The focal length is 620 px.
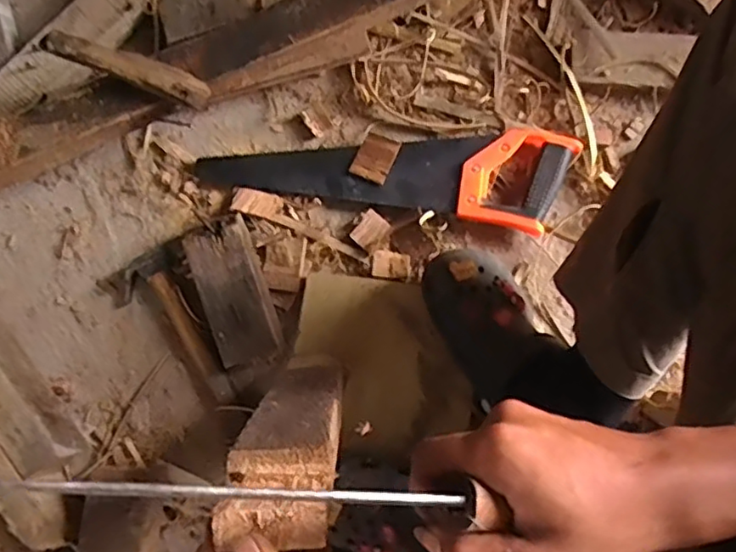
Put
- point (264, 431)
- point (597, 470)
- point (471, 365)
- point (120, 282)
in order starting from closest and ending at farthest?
point (597, 470) < point (264, 431) < point (471, 365) < point (120, 282)

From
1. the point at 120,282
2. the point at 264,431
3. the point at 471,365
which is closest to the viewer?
the point at 264,431

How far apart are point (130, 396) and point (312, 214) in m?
0.290

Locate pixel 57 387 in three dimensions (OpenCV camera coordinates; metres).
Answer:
(-0.345, 0.124, 0.696)

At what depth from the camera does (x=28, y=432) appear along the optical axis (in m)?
0.630

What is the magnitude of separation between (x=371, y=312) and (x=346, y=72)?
0.976 feet

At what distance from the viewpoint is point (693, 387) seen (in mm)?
492

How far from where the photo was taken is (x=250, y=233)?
713 millimetres

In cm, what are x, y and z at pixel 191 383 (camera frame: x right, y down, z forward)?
(-19.8, 12.1, 70.1)

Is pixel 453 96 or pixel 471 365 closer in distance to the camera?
pixel 471 365

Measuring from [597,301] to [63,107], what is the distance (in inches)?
22.68

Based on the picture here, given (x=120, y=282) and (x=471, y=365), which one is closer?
(x=471, y=365)

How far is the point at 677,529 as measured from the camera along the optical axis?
0.274 metres

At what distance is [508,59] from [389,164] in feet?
0.673

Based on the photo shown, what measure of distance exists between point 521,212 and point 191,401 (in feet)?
1.402

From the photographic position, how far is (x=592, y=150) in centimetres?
73.2

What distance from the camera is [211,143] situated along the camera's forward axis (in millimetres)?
746

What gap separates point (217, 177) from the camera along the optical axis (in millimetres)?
739

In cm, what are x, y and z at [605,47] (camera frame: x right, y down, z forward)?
(28.1, -26.9, 72.8)

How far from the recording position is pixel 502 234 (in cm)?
72.9

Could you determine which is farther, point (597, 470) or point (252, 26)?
point (252, 26)

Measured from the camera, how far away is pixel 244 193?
720mm

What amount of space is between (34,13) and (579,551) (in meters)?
0.851
